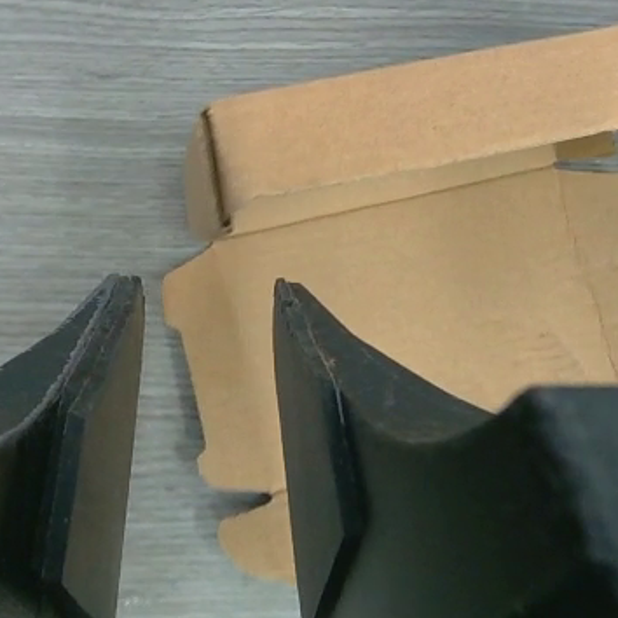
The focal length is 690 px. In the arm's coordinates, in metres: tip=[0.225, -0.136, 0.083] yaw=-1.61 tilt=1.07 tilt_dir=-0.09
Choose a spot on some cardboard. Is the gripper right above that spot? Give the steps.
Cardboard: pixel (404, 191)
Where the gripper would land: (186, 315)
Error right in the image: about 0.072 m
Error up in the image: about 0.042 m
Image right, in the arm's axes = (cos(yaw), sin(yaw)) = (cos(-1.61), sin(-1.61)) = (-0.039, -0.999)
Image up, in the arm's axes = (-sin(yaw), cos(yaw)) = (0.999, -0.039)
Move = error right * image right + error up * image up = 0.072 * (-0.039, -0.999) + 0.042 * (0.999, -0.039) = (0.039, -0.074) m
New position = tip + move = (0.225, -0.136) + (0.039, -0.074) = (0.264, -0.210) m
Distance to move = sqrt(0.039^2 + (-0.074)^2) = 0.084 m
Lined up (within 0.02 m)? 0.084 >= 0.02, so no
